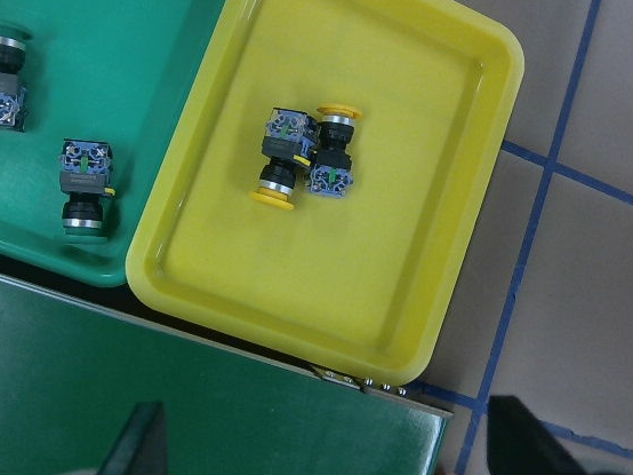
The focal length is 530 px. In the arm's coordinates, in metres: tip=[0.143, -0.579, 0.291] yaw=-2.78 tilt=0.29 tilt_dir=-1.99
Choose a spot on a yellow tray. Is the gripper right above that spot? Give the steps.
Yellow tray: at (341, 284)
Going straight down, the gripper lands at: (232, 324)
Offset right in the image ≈ 0.097 m
Offset up in the image ≈ 0.028 m
Image right, in the arm's axes = (cos(yaw), sin(yaw)) = (cos(-2.78), sin(-2.78)) = (-0.935, -0.354)
Image up, in the arm's axes = (-sin(yaw), cos(yaw)) = (0.354, -0.935)
Move = offset right * image right + offset up * image up = 0.097 * (-0.935, -0.354) + 0.028 * (0.354, -0.935) = (-0.081, -0.061) m
New position = tip + move = (0.143, -0.579) + (-0.081, -0.061) = (0.062, -0.640) m
Distance to move = sqrt((-0.081)^2 + (-0.061)^2) = 0.101 m
Lined up (within 0.02 m)? 0.101 >= 0.02, so no
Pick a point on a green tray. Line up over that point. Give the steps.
Green tray: at (119, 17)
Going straight down, the gripper lands at: (232, 324)
Offset right in the image ≈ -0.088 m
Offset up in the image ≈ 0.248 m
Image right, in the arm's axes = (cos(yaw), sin(yaw)) = (cos(-2.78), sin(-2.78)) = (-0.935, -0.354)
Image up, in the arm's axes = (-sin(yaw), cos(yaw)) = (0.354, -0.935)
Move = offset right * image right + offset up * image up = -0.088 * (-0.935, -0.354) + 0.248 * (0.354, -0.935) = (0.170, -0.201) m
New position = tip + move = (0.143, -0.579) + (0.170, -0.201) = (0.313, -0.780) m
Distance to move = sqrt(0.170^2 + (-0.201)^2) = 0.263 m
Lined up before moving (within 0.02 m)? 0.263 >= 0.02, so no
